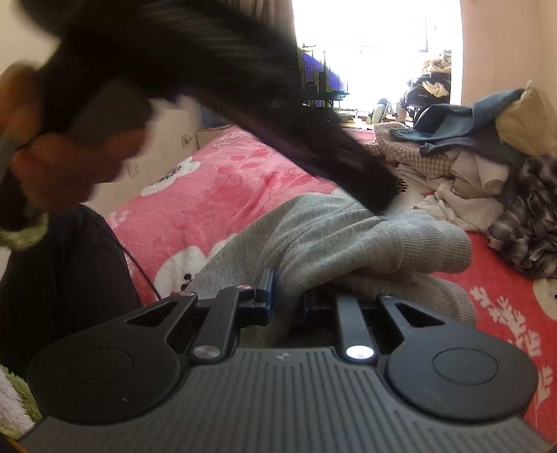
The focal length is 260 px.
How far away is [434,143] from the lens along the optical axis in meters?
0.451

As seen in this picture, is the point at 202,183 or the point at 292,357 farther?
the point at 202,183

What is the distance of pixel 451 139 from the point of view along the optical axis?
41.6 cm

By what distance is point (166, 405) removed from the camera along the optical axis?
0.129 feet

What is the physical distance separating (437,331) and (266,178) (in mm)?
578

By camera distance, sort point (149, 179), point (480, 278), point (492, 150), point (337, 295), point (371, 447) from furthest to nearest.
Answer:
point (149, 179)
point (492, 150)
point (480, 278)
point (337, 295)
point (371, 447)

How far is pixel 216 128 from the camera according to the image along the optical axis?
5.897 feet

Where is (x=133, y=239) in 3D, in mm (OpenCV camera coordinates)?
(-281, 13, 426)

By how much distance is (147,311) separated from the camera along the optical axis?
71 mm

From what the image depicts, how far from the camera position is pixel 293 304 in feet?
0.327

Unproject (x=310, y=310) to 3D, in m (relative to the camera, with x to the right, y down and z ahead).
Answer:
(0.009, 0.027, 0.086)

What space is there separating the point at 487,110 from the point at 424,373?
0.579 metres

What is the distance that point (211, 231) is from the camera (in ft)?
1.383

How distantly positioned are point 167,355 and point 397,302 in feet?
0.233

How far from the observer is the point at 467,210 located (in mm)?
363

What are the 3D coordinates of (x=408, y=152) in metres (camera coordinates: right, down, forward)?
(0.262, -0.169, 0.487)

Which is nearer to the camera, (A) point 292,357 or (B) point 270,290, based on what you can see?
(A) point 292,357

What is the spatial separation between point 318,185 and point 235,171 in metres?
0.240

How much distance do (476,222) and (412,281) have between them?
35.0 centimetres

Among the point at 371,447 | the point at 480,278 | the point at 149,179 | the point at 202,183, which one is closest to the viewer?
the point at 371,447

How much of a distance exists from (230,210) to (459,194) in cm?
42.4

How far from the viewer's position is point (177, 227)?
0.447 meters

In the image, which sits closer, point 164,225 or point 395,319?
point 395,319
